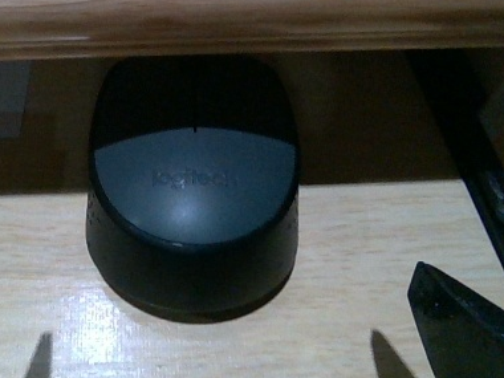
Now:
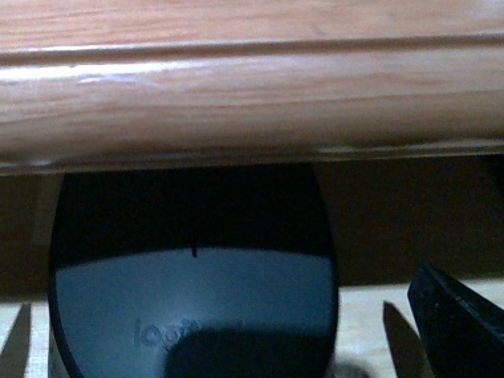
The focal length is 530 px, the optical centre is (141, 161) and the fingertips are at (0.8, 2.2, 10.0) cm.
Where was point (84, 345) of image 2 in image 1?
[116, 189]
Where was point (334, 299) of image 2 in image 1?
[296, 167]
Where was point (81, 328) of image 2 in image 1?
[114, 179]
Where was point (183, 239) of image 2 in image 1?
[187, 121]
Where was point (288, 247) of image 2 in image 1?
[263, 131]
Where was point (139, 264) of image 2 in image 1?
[156, 139]
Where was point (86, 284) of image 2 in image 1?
[117, 153]
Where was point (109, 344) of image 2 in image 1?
[134, 184]
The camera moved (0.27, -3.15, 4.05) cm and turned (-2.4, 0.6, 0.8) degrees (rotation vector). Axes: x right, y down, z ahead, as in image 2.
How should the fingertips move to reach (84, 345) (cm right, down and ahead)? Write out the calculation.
Same point in image 1: (116, 189)
Lens distortion: small
With the camera's turn undone = (116, 189) rotated by (2.4, -0.6, -0.8) degrees = (111, 167)
Parallax in y = 167 - 345 = -178 px
Pixels from centre = 167 - 161 = 6 px
Depth = (focal length * move down - pixels from centre * move ahead) / parallax = (530 * (-3.15) - 6 * 4.05) / (-178) = (-1669.5 - 24.3) / (-178) = -1693.8 / (-178) = 9.5 cm
Right of the camera = (x - centre x) * depth / focal length = (84 - 141) * 9.5 / 530 = -1.0 cm
Down from the camera = (y - centre y) * depth / focal length = (345 - 161) * 9.5 / 530 = 3.3 cm
Offset = (right, down, depth) - fingertips = (-1.0, 3.3, 9.5) - (0.8, 2.2, 10.0) = (-1.8, 1.1, -0.5) cm
If I closed now, would that point be between the fingertips? yes
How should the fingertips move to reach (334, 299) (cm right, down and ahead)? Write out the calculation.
Same point in image 1: (296, 167)
Lens distortion: small
With the camera's turn undone = (296, 167) rotated by (2.4, -0.6, -0.8) degrees = (290, 143)
Parallax in y = 143 - 299 = -156 px
Pixels from centre = 143 - 161 = -18 px
Depth = (focal length * move down - pixels from centre * move ahead) / parallax = (530 * (-3.15) - (-18) * 4.05) / (-156) = (-1669.5 - (-72.9)) / (-156) = -1596.6 / (-156) = 10.2 cm
Right of the camera = (x - centre x) * depth / focal length = (334 - 141) * 10.2 / 530 = 3.7 cm
Down from the camera = (y - centre y) * depth / focal length = (299 - 161) * 10.2 / 530 = 2.7 cm
Offset = (right, down, depth) - fingertips = (3.7, 2.7, 10.2) - (0.8, 2.2, 10.0) = (2.9, 0.5, 0.2) cm
If I closed now, would that point be between the fingertips? maybe
